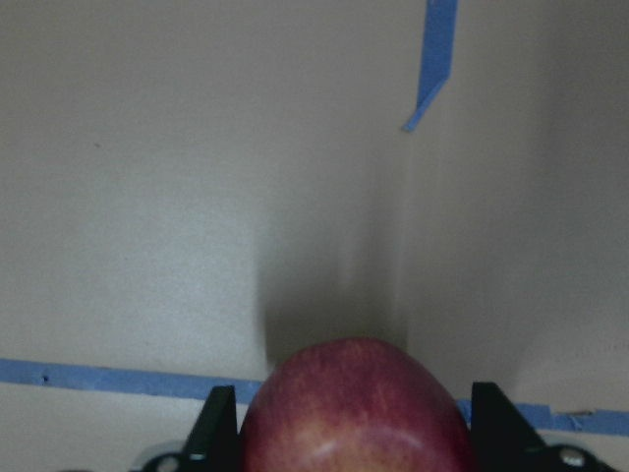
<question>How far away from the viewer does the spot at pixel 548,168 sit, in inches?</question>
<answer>6.0</answer>
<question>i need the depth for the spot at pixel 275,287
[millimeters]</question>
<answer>165</answer>
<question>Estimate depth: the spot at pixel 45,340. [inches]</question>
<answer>6.9</answer>
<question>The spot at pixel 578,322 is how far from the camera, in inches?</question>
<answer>6.3</answer>
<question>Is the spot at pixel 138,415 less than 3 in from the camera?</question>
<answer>no</answer>
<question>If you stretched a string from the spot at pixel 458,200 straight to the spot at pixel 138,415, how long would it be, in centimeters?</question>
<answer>14.5</answer>
